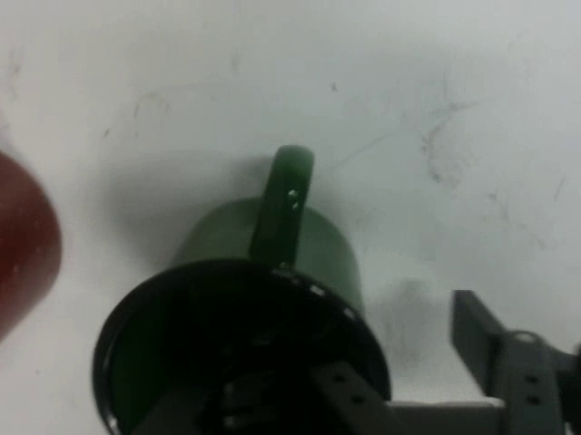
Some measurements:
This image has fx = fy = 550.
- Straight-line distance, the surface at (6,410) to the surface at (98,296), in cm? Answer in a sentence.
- The surface at (6,410) and the surface at (98,296) are 8.8 cm apart.
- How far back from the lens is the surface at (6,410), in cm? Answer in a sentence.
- The distance between the lens and the surface at (6,410) is 28.1 cm.
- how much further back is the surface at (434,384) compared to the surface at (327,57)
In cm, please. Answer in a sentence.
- In this image, the surface at (434,384) is behind the surface at (327,57) by roughly 5.0 cm.
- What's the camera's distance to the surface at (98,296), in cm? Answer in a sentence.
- From the lens, the surface at (98,296) is about 25.4 cm away.
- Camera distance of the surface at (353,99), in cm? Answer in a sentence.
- The depth of the surface at (353,99) is 21.6 cm.
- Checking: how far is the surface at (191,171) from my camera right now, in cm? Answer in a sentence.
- The estimated depth of the surface at (191,171) from the camera is 23.0 cm.
